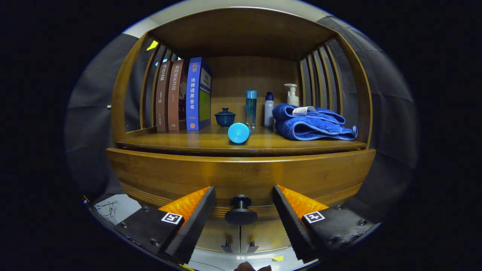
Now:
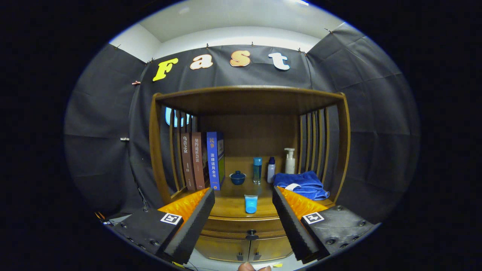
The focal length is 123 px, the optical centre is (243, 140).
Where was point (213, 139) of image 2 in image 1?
[196, 64]
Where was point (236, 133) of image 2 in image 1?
[227, 72]
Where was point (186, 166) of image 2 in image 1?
[159, 96]
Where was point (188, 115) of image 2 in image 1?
[174, 55]
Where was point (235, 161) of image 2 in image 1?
[224, 102]
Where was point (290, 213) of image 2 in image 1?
on the gripper
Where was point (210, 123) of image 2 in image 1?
hidden
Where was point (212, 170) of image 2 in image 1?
[190, 99]
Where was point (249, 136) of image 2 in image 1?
[242, 75]
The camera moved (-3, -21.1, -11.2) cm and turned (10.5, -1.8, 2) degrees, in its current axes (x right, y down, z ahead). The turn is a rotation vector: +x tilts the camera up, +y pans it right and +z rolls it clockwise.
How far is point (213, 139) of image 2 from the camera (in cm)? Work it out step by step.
In image 1: (196, 64)
Lens distortion: too large to triangulate
Depth ≈ 46.7 cm
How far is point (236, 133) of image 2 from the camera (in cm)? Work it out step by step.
In image 1: (227, 72)
Lens distortion: too large to triangulate
Depth ≈ 63.1 cm
